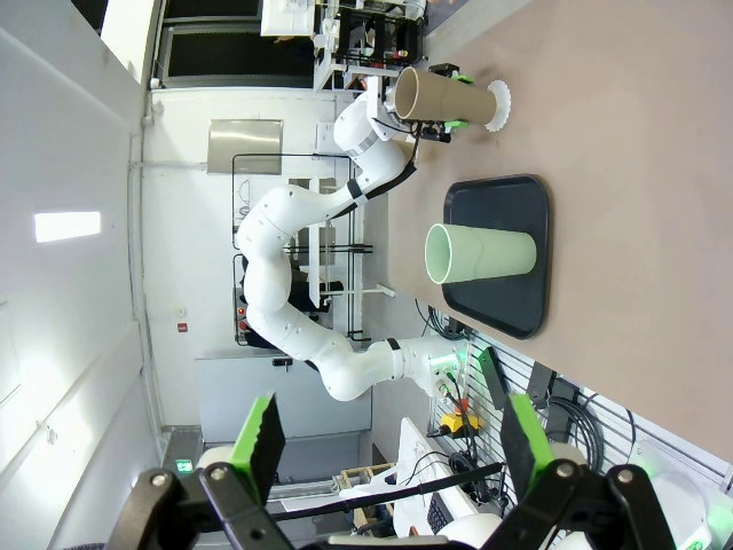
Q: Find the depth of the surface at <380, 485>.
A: 131 cm
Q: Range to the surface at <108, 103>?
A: 294 cm
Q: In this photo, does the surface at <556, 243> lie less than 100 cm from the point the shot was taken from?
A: yes
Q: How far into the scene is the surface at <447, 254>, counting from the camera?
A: 61 cm
